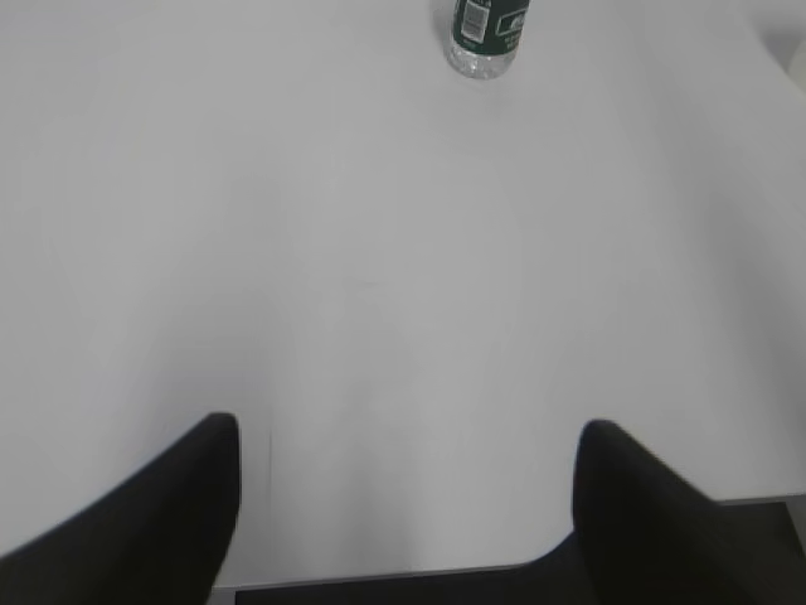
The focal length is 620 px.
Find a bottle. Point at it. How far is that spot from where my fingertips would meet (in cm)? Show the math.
Where the fingertips would meet: pixel (414, 445), depth ≈ 12.0 cm
Bottle: pixel (485, 32), depth ≈ 50.7 cm
Ahead = object depth - fingertip depth = 50.7 - 12.0 = 38.7 cm
Right of the fingertips ≈ 6.5 cm
Down from the fingertips ≈ -23.5 cm
Straight-line distance = √(ahead² + right² + down²) = √(38.7² + 6.5² + (-23.5)²) = 45.7 cm
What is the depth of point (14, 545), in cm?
31.8
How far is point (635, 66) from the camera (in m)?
0.56
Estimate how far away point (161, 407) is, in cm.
36.2
